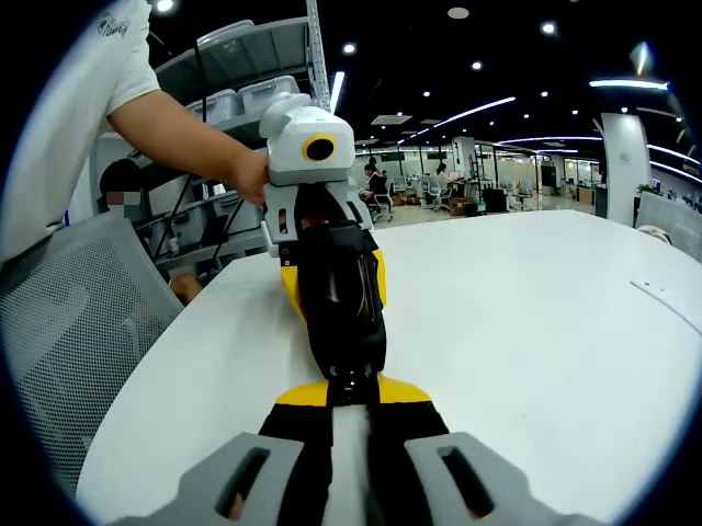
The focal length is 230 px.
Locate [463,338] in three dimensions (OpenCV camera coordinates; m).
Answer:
(0.078, 0.049, 0.150)

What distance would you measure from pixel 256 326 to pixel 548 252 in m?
0.402

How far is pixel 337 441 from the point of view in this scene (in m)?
0.092

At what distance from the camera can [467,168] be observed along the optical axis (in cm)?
478.7

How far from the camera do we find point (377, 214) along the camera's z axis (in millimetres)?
4566

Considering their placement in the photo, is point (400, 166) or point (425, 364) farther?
point (400, 166)

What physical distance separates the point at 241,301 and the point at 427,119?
5982mm

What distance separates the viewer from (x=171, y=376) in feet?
0.441

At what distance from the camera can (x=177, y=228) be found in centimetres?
107.7

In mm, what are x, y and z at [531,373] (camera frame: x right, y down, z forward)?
(108, 63, 101)

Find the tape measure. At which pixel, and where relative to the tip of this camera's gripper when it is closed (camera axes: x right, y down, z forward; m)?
(341, 289), offset (-0.011, -0.051, -0.003)

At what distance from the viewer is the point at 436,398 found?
0.108m

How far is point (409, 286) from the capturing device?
9.43 inches

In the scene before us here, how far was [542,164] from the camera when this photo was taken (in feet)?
13.010

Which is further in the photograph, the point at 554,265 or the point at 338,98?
the point at 338,98

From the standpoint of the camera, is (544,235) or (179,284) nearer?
(544,235)

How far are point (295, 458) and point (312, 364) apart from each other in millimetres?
104

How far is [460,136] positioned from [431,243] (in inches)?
242.95
